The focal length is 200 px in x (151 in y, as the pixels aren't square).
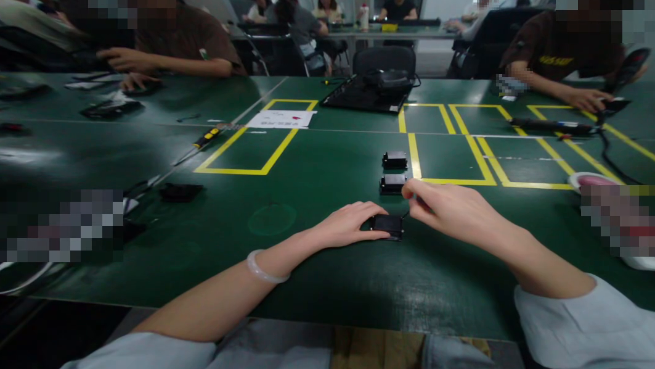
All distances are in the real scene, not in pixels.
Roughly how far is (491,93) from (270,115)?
3.387 feet

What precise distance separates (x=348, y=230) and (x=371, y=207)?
68 millimetres

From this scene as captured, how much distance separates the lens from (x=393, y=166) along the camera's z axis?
47.3cm

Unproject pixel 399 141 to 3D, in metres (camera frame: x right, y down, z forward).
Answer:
(0.222, -0.177, 0.575)

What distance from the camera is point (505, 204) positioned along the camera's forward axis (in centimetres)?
34.2

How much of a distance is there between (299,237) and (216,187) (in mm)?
317

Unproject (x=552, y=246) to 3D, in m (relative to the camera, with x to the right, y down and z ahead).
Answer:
(0.380, 0.141, 0.257)

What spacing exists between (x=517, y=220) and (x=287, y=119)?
0.787 metres

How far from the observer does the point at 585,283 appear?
13.8 cm

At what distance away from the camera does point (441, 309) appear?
233 millimetres

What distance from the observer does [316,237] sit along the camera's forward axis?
293 millimetres

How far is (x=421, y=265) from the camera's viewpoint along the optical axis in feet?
0.926

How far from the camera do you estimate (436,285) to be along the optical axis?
0.835 feet

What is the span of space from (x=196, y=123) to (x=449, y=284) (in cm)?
97.6

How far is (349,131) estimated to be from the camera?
64.1 centimetres

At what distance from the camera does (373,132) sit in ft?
2.041

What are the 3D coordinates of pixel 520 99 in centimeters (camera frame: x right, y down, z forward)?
(79.6, -47.1, 68.0)
